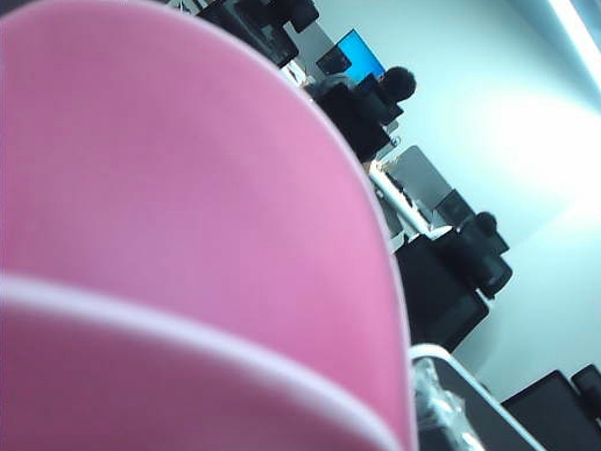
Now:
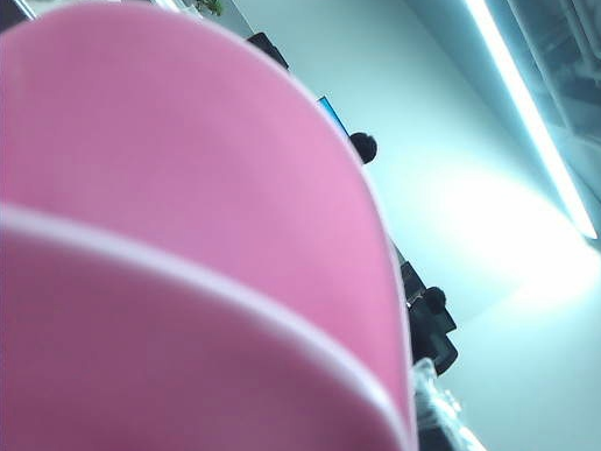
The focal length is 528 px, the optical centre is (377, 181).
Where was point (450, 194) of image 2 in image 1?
[492, 116]
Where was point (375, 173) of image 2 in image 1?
[416, 105]
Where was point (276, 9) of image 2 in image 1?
out of view
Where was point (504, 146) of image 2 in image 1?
[546, 59]
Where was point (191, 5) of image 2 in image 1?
out of view
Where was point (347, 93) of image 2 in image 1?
[376, 23]
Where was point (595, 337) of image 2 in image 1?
out of view
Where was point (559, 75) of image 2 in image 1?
out of view
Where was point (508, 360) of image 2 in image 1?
[563, 275]
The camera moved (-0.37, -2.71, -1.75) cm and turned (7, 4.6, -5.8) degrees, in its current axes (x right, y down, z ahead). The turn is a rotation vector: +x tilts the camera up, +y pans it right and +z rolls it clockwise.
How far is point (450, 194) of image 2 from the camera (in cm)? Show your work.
In image 1: (492, 116)
Lens distortion: small
Corrected for the turn = (492, 116) rotated by (-7, -4.6, 5.8) degrees = (450, 191)
Disparity in y = 191 - 194 = -3 px, too small to triangulate
Estimated depth: about 450.8 cm
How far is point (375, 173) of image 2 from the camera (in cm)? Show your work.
In image 1: (416, 105)
Lens distortion: small
Corrected for the turn = (416, 105) rotated by (-7, -4.6, 5.8) degrees = (378, 172)
Disparity in x = 378 - 375 = 3 px, too small to triangulate
Estimated depth: about 440.9 cm
